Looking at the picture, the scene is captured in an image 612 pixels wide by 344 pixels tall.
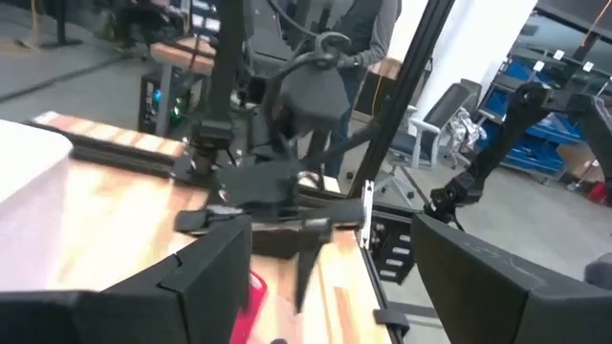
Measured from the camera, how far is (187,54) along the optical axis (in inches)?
73.10

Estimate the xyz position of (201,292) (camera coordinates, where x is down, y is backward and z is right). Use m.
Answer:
(0.025, -0.066, -0.023)

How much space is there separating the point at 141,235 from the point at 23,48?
15.069 ft

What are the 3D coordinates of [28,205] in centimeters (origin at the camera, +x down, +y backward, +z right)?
(2.7, -26.6, -24.4)

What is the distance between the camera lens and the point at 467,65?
4342mm

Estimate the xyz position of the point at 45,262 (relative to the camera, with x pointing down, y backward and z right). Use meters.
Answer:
(0.094, -0.328, -0.282)

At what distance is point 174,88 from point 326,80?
212.2 centimetres

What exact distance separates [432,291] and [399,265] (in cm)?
68.8

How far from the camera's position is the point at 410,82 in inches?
25.25

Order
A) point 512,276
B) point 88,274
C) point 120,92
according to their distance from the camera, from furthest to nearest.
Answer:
point 120,92
point 88,274
point 512,276

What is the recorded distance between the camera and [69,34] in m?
4.26

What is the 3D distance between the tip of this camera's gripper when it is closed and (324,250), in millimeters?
551

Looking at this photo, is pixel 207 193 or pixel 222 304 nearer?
pixel 222 304

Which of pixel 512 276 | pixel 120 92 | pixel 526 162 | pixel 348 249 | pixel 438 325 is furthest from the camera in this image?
pixel 526 162

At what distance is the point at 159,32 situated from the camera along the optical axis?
4.03 m

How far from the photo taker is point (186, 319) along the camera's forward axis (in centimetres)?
6.0

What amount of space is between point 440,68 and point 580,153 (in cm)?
229.7

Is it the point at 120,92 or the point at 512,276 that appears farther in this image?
the point at 120,92

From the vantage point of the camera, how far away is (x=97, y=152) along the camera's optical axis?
69.1 centimetres

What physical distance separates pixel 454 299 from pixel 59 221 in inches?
15.75

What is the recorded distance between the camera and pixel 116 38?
415.6 centimetres

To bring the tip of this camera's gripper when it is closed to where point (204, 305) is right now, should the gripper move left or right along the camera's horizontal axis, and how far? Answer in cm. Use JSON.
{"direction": "left", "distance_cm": 3.3}

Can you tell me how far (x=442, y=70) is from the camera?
4.38 m

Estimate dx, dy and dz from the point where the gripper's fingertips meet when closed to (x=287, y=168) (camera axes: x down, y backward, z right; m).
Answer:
(-0.025, -0.168, -0.029)

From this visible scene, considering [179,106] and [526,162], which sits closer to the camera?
[179,106]

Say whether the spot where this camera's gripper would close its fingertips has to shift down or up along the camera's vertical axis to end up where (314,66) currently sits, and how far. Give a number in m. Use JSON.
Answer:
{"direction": "up", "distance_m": 0.122}

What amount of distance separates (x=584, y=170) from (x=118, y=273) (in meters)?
5.68
